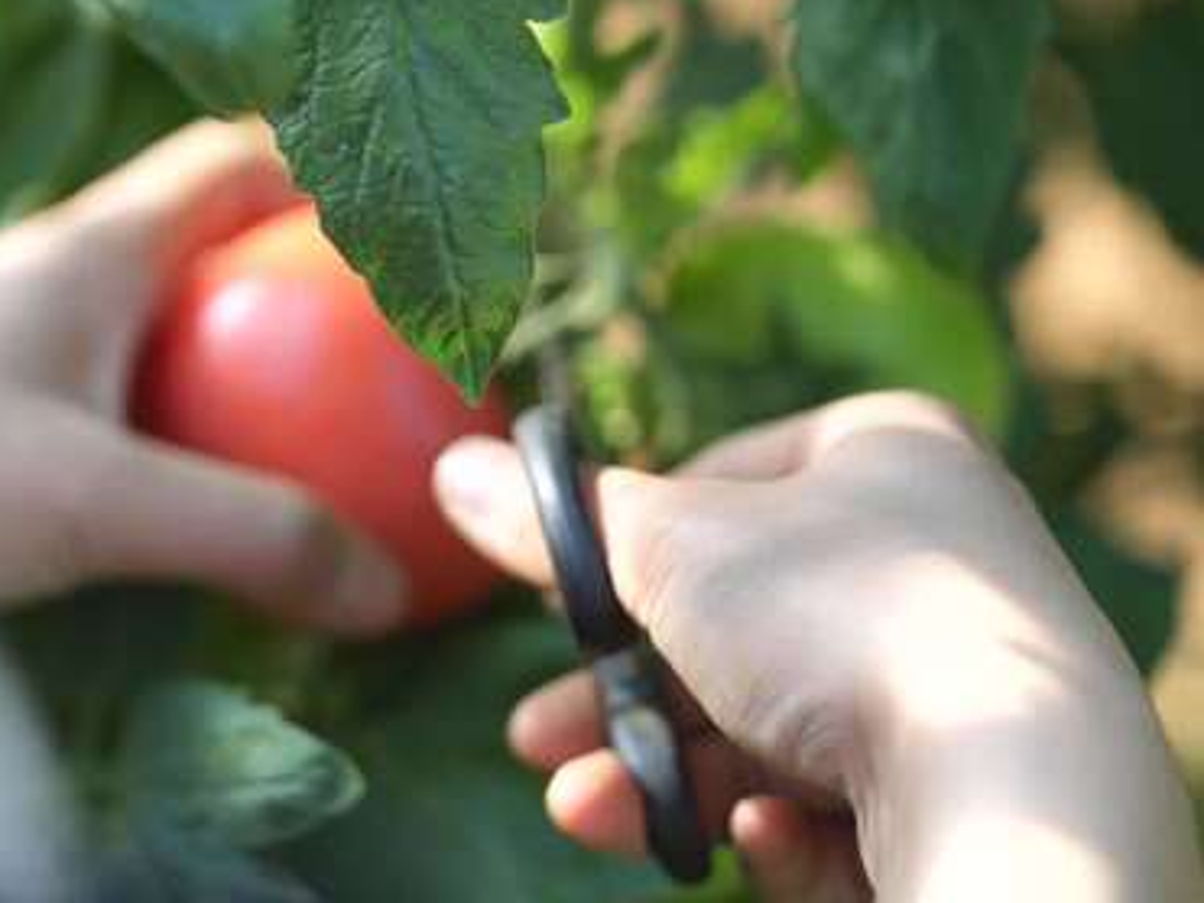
> Need to know how long the ripe tomato @ (316, 397) is before moving on. [centimetres] Digits only.
8.1
> closer one? the green leaf @ (838, 313) / the scissors
scissors
> If I drew a straight line from the ripe tomato @ (316, 397) to the scissors @ (608, 631), how long would it be (centimetres)? Digits only.
12.5
